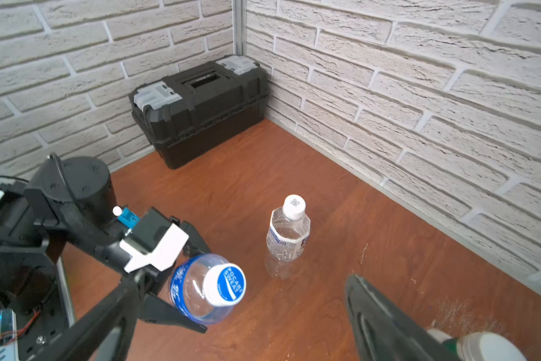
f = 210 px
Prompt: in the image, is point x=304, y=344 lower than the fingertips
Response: yes

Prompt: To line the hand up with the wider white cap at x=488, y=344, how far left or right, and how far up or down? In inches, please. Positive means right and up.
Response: (+9.7, -6.2)

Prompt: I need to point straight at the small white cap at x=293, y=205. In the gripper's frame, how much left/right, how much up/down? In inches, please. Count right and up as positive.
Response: (+2.6, -3.4)

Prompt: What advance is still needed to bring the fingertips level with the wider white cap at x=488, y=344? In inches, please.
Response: 2.3

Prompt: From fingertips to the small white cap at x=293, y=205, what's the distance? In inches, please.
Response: 8.3

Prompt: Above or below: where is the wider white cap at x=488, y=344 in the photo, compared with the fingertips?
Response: below

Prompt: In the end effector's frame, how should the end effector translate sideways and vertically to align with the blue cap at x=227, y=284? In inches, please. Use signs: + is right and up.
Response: (-0.6, -2.4)

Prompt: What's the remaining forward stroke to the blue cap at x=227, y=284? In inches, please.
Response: 1.9

